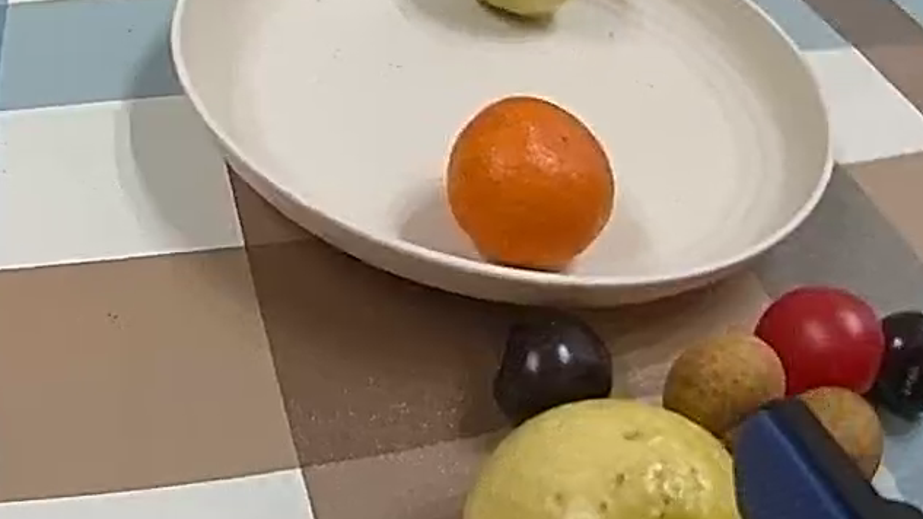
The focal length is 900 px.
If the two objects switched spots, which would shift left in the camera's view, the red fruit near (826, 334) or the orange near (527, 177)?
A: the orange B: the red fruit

B

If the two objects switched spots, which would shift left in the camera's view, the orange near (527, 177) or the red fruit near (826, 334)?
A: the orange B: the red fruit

B

